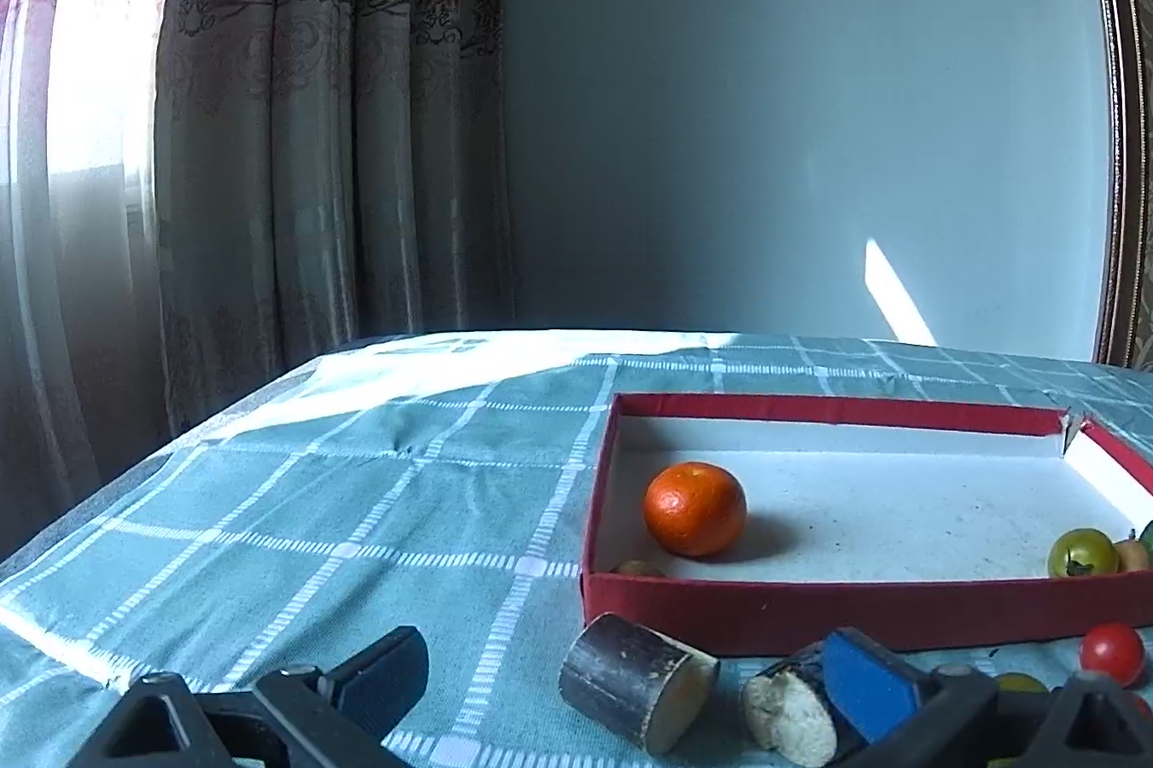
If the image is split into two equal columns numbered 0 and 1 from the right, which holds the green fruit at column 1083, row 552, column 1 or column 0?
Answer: Column 0
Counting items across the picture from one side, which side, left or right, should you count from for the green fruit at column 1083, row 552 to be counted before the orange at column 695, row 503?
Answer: Right
